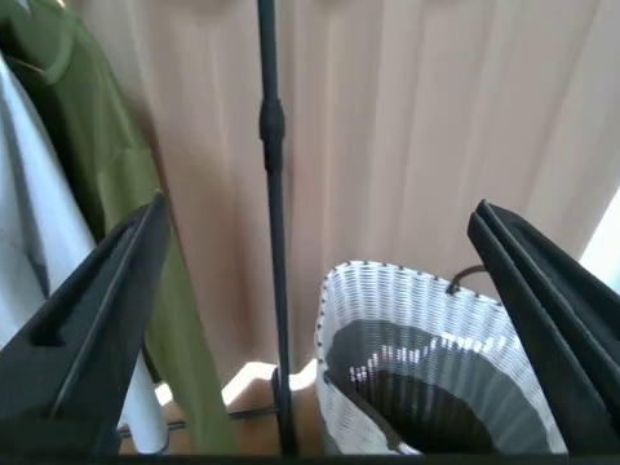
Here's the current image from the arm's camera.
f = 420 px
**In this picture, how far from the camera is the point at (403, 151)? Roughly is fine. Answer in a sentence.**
Its depth is about 32 inches.

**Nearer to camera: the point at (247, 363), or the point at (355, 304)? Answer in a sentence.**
The closer one is the point at (355, 304).

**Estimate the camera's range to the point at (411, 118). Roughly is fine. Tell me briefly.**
Roughly 31 inches.

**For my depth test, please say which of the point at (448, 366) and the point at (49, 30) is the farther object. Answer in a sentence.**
The point at (448, 366) is further.

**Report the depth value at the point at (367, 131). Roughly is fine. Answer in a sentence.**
Its depth is about 30 inches.

